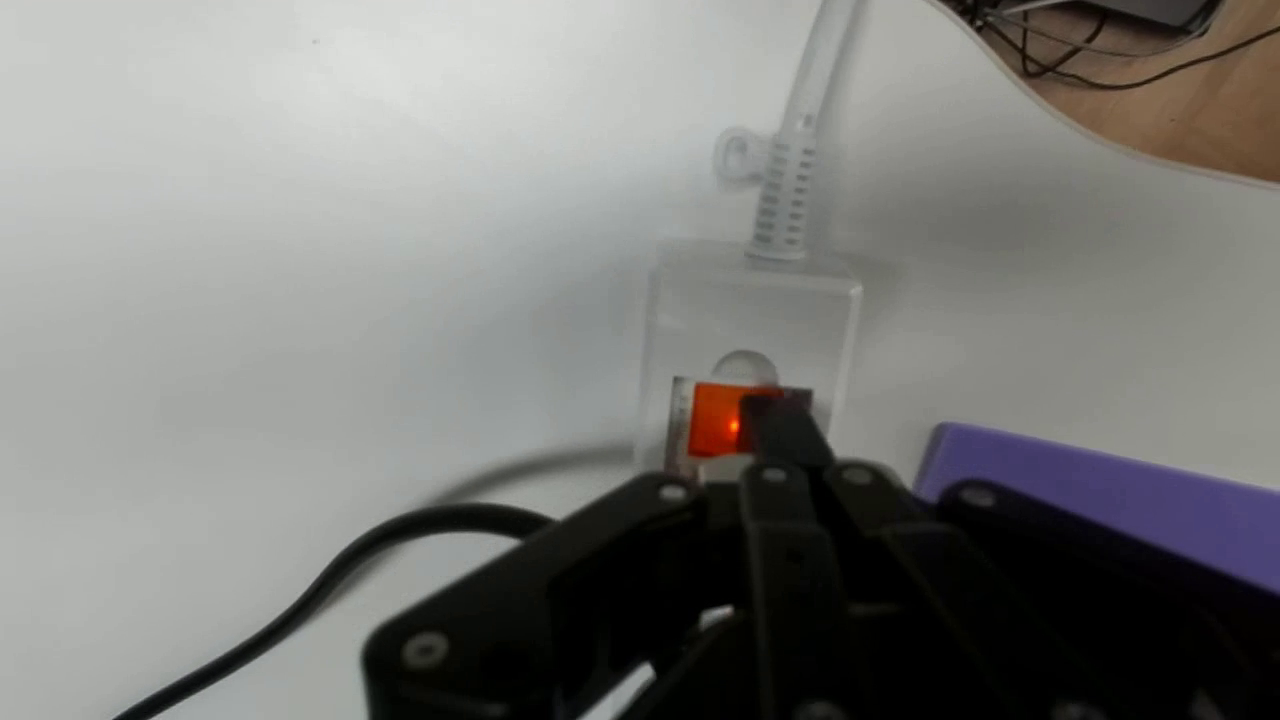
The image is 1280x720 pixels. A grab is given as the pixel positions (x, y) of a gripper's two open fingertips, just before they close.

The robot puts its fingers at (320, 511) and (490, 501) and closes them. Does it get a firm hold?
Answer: No

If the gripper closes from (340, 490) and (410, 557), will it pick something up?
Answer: Yes

